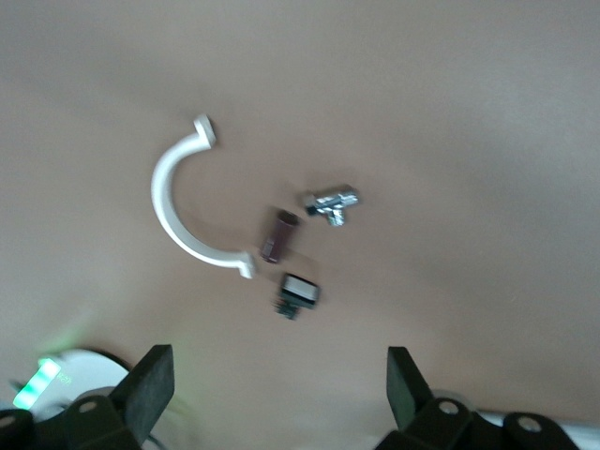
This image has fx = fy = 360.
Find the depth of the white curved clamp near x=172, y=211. Roughly 45.6 cm from the viewpoint.
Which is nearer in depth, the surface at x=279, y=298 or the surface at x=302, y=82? The surface at x=302, y=82 is closest.
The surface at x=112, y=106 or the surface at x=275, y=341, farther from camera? The surface at x=275, y=341 is the farther one.
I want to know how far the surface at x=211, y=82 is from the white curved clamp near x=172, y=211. Just about 16.7 cm.
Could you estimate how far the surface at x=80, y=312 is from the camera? Close to 56.2 cm.
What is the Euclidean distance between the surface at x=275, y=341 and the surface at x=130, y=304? Somewhere around 22.4 cm.
